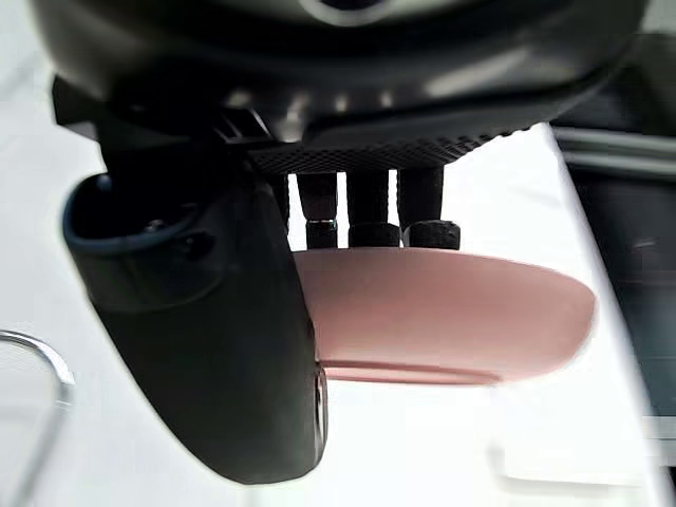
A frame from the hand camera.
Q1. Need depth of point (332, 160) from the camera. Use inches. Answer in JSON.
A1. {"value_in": 3.2}

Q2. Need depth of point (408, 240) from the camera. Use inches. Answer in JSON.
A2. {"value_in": 4.7}

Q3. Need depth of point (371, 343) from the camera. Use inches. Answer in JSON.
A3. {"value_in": 3.4}

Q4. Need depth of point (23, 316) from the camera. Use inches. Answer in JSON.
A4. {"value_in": 22.1}

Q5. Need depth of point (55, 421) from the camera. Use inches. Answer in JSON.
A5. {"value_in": 19.4}

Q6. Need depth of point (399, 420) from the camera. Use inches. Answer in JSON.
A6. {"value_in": 22.4}

